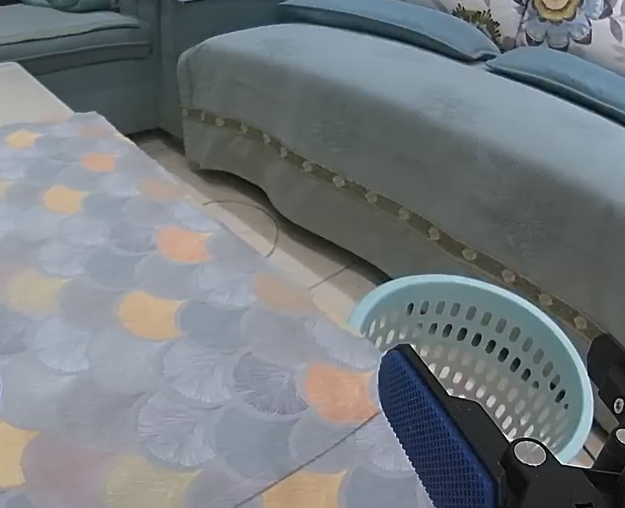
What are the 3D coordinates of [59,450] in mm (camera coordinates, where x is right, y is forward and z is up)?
(-132, 222, -112)

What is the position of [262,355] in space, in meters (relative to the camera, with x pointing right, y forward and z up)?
(-0.032, 0.313, -0.067)

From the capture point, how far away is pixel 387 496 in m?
0.240

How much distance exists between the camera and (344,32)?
1.211 metres

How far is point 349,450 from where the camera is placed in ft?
0.860

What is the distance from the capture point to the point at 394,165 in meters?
0.896

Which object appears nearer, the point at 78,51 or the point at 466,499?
the point at 466,499

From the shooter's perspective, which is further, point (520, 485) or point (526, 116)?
point (526, 116)

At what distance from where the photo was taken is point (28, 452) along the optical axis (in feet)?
0.704

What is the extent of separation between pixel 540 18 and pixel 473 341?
1000 millimetres

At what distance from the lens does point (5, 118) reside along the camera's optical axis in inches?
24.11

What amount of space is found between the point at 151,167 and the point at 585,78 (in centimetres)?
96.3

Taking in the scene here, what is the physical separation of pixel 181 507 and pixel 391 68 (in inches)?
36.93

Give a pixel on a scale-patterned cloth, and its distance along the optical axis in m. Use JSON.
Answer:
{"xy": [34, 329], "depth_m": 0.291}

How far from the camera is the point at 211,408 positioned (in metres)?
0.272

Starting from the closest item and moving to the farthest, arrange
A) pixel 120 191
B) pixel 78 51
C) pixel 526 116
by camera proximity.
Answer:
pixel 120 191 < pixel 526 116 < pixel 78 51

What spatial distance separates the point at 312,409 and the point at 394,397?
183 millimetres

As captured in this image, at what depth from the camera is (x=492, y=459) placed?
79mm
